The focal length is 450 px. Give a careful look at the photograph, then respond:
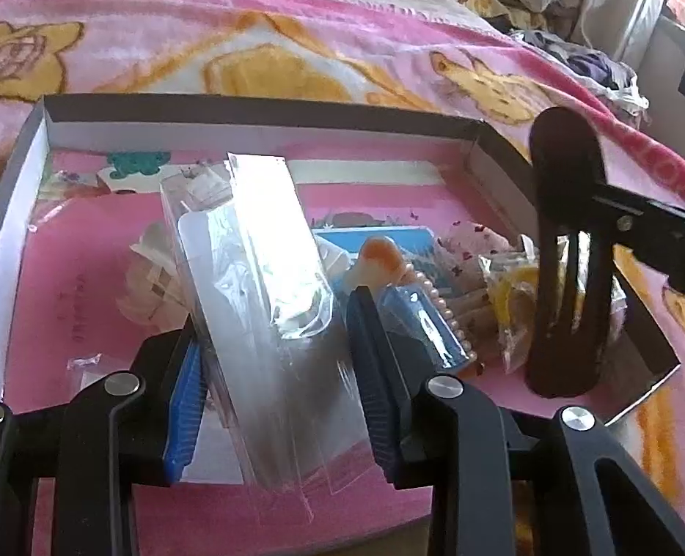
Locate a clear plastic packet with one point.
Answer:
(260,283)

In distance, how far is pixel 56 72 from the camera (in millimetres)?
266

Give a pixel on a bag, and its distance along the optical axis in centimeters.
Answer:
(506, 298), 19.0 centimeters

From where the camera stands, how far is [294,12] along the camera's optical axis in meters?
0.48

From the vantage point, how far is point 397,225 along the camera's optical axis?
25.5 centimetres

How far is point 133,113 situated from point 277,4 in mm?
370

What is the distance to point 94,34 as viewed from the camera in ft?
1.04

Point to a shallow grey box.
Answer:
[4, 239]

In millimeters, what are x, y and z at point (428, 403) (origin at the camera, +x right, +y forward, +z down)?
(16, 81, 24)

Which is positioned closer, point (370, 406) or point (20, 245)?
point (370, 406)

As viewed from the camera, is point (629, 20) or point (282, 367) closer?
point (282, 367)

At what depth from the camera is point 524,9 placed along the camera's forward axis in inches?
54.63

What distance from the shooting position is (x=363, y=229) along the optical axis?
242mm

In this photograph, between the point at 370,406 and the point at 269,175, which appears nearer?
the point at 370,406

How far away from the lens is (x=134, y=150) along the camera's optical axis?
231 mm

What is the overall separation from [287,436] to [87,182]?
0.18m

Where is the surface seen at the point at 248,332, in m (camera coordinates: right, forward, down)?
(-0.021, 0.103, 0.013)

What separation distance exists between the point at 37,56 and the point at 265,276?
0.34m

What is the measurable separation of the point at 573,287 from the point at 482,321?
5.1 cm

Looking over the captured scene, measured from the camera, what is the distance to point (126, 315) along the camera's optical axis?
0.15 m
